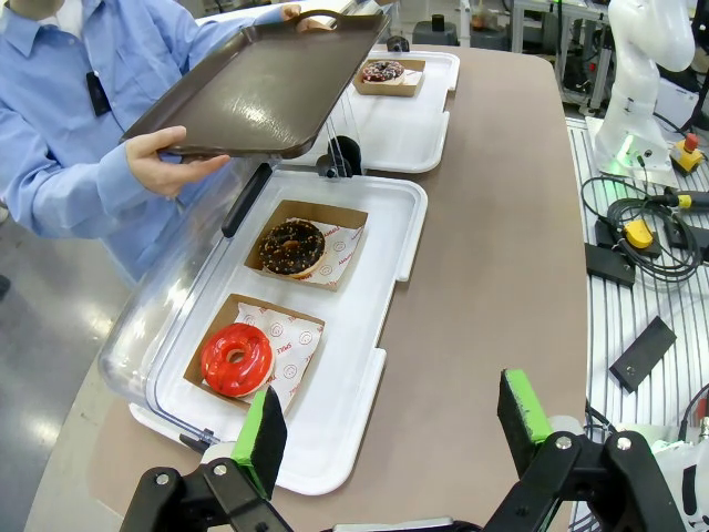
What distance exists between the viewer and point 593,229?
705 millimetres

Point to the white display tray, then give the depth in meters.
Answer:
[377,289], 0.518 meters

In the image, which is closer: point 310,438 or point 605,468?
point 605,468

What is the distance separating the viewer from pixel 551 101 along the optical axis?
2.443 ft

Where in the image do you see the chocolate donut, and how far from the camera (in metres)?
(294,246), 0.550 metres

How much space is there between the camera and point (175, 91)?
1.630 feet

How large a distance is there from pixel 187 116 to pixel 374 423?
45.5cm

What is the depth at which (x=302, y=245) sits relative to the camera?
1.809ft

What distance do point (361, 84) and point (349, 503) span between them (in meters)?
0.769

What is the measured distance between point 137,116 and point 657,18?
37.47 inches

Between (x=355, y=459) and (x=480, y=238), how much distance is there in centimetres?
34.3

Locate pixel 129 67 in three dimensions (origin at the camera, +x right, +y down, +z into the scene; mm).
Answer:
(-355, -324, 508)

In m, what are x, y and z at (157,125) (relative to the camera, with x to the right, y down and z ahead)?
(-0.266, -0.198, 0.477)

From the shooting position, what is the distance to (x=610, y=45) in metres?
1.677

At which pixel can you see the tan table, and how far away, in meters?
(489, 222), 0.571 meters

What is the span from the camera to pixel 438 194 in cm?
61.6

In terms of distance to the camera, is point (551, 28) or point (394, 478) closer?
point (394, 478)

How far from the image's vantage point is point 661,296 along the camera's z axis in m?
0.597

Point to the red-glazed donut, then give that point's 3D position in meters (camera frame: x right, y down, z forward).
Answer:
(235, 358), at (-0.142, 0.104, 0.461)

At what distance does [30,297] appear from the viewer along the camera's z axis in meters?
1.818

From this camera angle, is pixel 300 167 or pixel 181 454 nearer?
pixel 181 454
